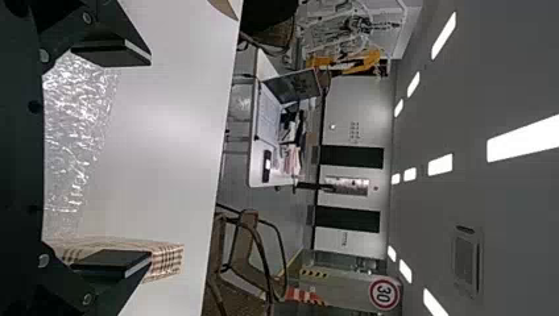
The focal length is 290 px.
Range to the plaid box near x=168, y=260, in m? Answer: 0.285 m.
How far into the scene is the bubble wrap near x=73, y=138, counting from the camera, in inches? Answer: 10.3 in.
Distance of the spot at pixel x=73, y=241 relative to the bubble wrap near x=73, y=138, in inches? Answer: 3.8 in.
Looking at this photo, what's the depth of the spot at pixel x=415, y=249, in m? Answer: 6.138 m.
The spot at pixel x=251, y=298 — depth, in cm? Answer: 156.9 cm.
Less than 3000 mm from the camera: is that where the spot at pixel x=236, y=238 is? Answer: Yes.
